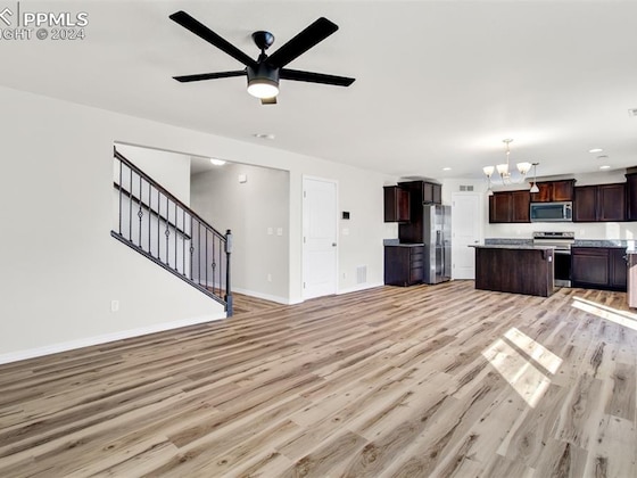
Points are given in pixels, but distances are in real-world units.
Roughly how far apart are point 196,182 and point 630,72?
701 cm

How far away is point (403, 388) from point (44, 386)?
9.16ft

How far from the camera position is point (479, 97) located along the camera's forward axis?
3321 mm

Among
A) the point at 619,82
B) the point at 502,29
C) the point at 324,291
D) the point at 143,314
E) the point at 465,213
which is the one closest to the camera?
the point at 502,29

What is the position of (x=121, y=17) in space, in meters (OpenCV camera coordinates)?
(-1.23, -1.38, 2.07)

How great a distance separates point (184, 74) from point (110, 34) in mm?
656

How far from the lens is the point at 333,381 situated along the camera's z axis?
2.70 meters

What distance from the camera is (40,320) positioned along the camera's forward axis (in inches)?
125

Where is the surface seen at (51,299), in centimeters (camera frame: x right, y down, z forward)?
(-262, 60, 324)

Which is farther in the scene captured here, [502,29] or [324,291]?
[324,291]

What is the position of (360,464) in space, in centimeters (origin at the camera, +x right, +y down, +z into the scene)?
(21, 117, 175)

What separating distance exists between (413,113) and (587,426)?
122 inches

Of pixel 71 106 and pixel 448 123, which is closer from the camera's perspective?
pixel 71 106

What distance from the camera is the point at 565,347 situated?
3.55m

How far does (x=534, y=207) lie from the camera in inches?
311

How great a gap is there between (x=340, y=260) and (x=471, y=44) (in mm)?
4533

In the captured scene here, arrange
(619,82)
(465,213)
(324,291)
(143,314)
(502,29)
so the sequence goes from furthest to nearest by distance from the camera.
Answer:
(465,213), (324,291), (143,314), (619,82), (502,29)

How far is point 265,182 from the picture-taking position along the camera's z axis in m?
5.93

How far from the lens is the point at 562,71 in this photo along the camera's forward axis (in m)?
2.80

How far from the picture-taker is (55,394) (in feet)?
8.08

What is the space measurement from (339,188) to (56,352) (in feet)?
15.9

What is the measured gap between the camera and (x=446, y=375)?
2.85 meters

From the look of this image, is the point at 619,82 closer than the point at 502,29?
No
